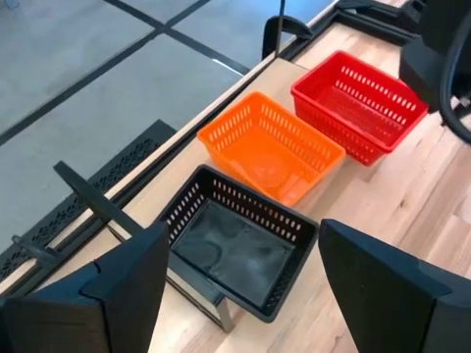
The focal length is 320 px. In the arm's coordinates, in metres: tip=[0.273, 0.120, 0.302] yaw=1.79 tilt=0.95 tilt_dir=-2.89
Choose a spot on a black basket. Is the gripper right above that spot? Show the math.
Black basket: pixel (239, 240)
Where the gripper would land: (234, 347)
Offset right in the picture ≈ 0.010 m
Offset up in the picture ≈ 0.114 m
Picture right, in the arm's axes = (cos(yaw), sin(yaw)) = (cos(1.79), sin(1.79)) = (-0.217, 0.976)
Picture up, in the arm's axes = (-sin(yaw), cos(yaw)) = (-0.976, -0.217)
Move = offset right · picture right + offset up · picture up = 0.010 · (-0.217, 0.976) + 0.114 · (-0.976, -0.217) = (-0.113, -0.015) m
New position = tip + move = (0.273, 0.120) + (-0.113, -0.015) = (0.160, 0.105) m
Length of the move = √((-0.113)² + (-0.015)²) = 0.114 m
Lined up (within 0.02 m)? 0.114 ≥ 0.02, so no
